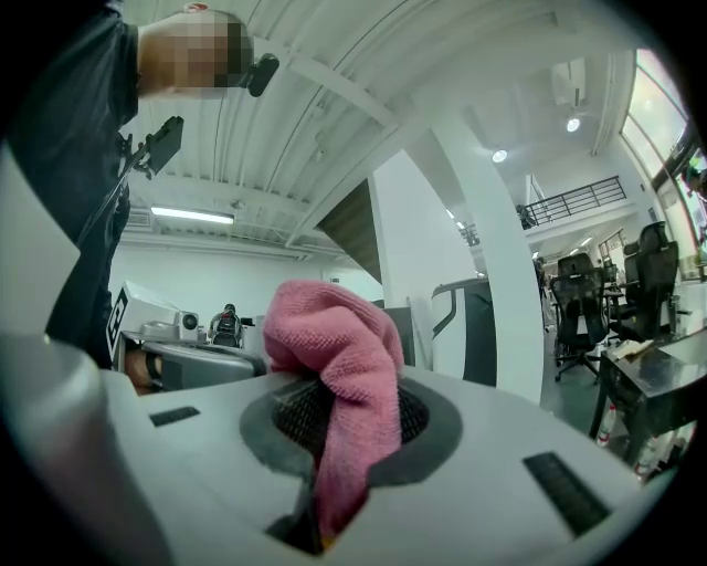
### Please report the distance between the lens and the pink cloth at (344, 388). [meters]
It's about 0.063 meters away.

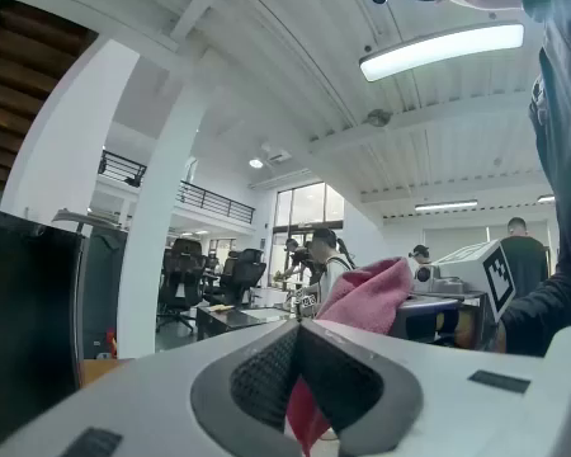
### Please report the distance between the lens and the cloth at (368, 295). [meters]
It's about 0.136 meters away.

